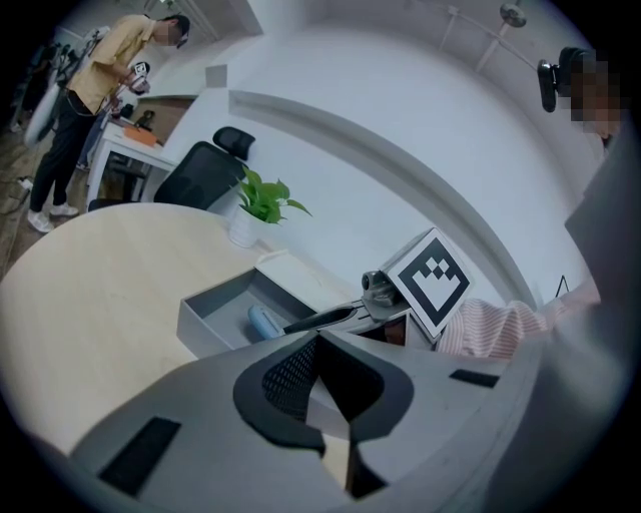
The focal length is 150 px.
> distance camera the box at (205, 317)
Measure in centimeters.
15.2 centimetres
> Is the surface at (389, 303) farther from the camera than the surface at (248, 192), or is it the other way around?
The surface at (248, 192)
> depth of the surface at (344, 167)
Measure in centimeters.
83.7 centimetres
